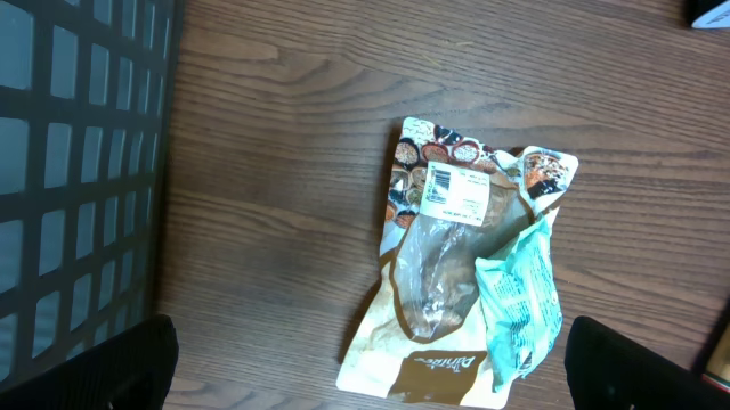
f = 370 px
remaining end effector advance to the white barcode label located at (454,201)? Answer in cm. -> 17.8 centimeters forward.
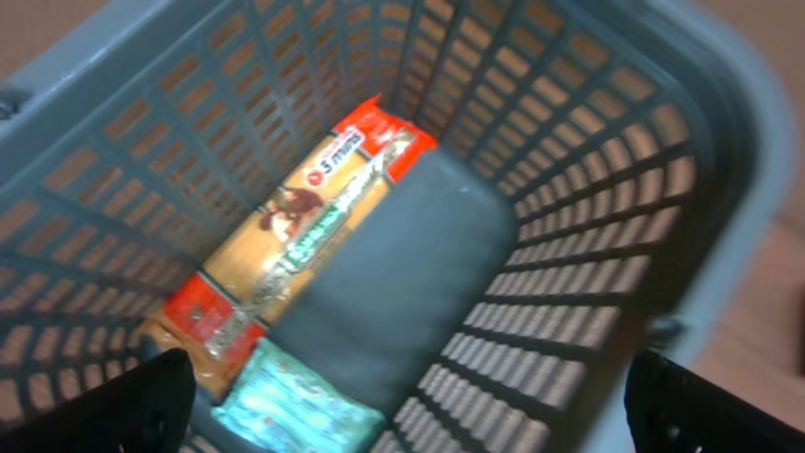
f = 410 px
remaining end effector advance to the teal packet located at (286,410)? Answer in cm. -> 17.5 centimeters forward.
